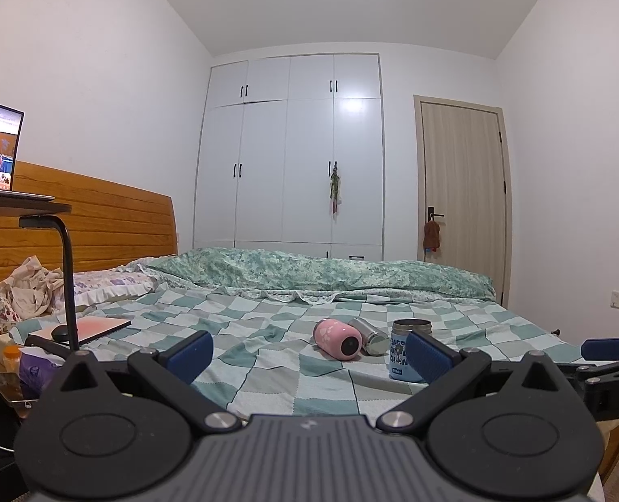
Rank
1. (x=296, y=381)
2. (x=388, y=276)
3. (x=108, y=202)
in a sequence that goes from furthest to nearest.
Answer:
(x=108, y=202) > (x=388, y=276) > (x=296, y=381)

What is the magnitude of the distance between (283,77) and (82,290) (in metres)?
2.51

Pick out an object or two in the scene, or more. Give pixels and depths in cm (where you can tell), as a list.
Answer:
- silver cup [367,336]: 68.1 cm
- pink cup [336,339]: 63.4 cm
- green duvet [323,269]: 142.7 cm
- blue cartoon cup [400,354]
- black stand [68,283]: 34.4 cm

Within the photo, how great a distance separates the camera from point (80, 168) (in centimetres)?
131.5

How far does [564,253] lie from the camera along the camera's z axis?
154.3 cm

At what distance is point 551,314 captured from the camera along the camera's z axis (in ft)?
5.43

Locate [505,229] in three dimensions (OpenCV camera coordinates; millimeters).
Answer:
(1733, -200, 2276)

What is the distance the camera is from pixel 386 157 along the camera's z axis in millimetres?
2411

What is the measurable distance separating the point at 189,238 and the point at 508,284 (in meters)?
2.92

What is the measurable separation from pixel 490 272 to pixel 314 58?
8.346 ft

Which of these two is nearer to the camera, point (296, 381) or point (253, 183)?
point (296, 381)

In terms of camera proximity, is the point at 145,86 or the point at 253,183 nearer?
the point at 145,86

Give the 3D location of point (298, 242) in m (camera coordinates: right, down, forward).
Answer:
(-0.089, -0.071, 2.534)

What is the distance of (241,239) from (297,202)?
23.33 inches

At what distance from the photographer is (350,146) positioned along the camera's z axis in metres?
2.45

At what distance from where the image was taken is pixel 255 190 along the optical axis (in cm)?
259.1

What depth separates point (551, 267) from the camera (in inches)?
67.31

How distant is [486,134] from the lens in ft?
7.48
